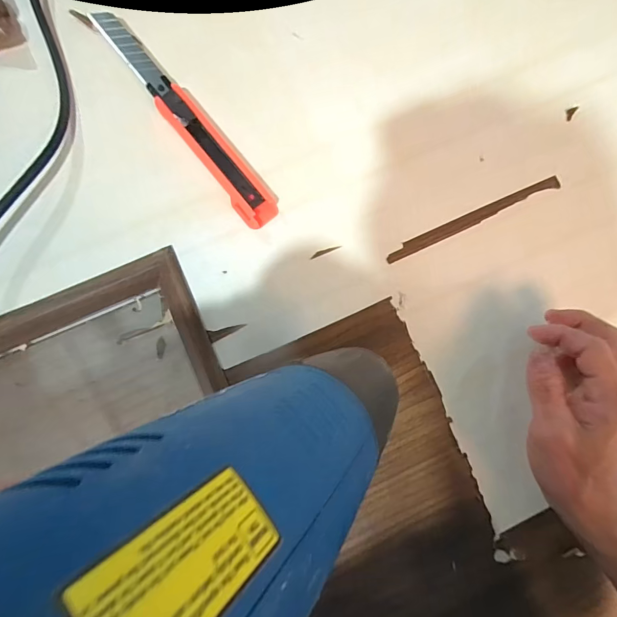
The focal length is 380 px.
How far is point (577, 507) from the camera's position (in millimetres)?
247

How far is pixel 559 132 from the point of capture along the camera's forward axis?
34.6cm

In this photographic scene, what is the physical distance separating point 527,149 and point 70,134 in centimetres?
40.4

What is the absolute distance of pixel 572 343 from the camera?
265mm

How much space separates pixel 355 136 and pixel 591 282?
235 millimetres

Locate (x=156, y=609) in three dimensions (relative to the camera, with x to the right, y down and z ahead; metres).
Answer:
(-0.025, 0.049, 0.062)

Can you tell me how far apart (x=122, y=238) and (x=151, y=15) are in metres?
0.222

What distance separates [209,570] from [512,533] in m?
0.311

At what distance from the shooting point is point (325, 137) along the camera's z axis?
0.334 m

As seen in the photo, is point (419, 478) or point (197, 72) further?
point (197, 72)

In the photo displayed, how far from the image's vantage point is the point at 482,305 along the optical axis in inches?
12.55

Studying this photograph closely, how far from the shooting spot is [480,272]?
1.057ft

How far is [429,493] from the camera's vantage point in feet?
0.970

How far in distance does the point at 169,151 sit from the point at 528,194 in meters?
0.317

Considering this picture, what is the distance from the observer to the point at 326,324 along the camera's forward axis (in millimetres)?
317

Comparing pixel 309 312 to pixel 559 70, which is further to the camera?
pixel 559 70

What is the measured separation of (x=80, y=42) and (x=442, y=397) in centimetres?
44.7

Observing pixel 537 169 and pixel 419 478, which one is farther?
pixel 537 169

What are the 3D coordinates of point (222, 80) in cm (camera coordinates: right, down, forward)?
(-7.9, -20.8, 34.6)

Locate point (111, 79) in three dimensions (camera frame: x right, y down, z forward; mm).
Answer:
(-175, -203, 336)

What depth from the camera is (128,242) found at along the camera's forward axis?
0.314m
